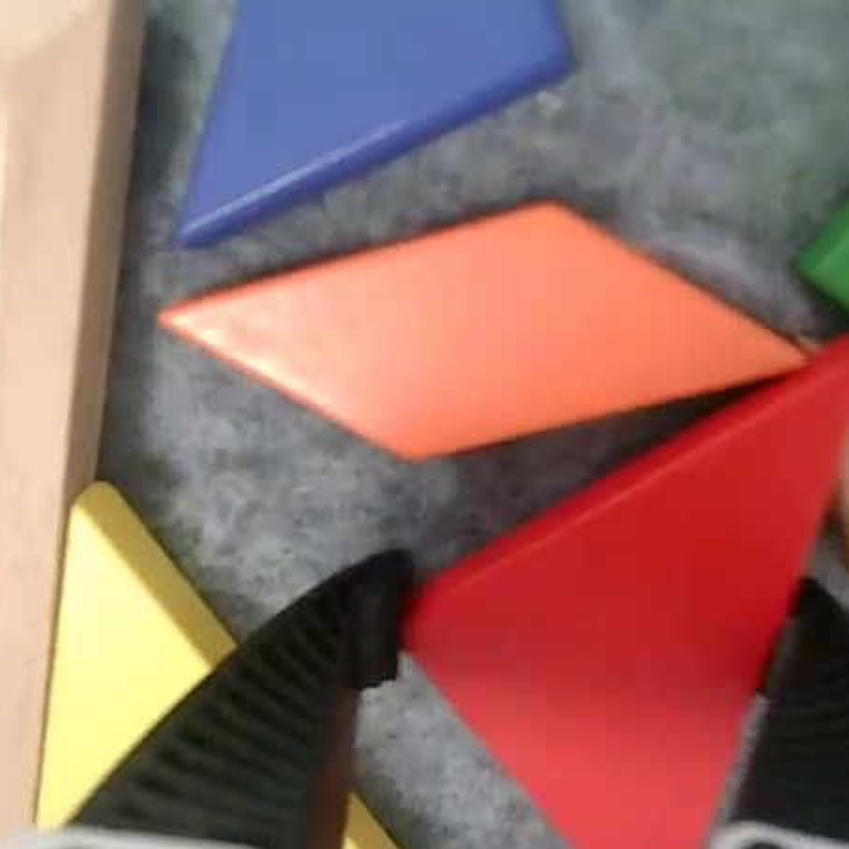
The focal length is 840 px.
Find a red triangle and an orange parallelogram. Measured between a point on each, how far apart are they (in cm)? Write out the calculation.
Red triangle: at (636, 636), depth ≈ 11.0 cm
Orange parallelogram: at (487, 330), depth ≈ 9.8 cm
Difference across the image ≈ 4.3 cm
Depth difference = 11.0 - 9.8 = 1.2 cm
Distance = √(difference across the image² + depth difference²) = √(4.3² + 1.2²) = 4.5 cm
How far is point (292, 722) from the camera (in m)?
0.09
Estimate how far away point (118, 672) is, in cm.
11.2
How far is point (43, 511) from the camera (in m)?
0.10
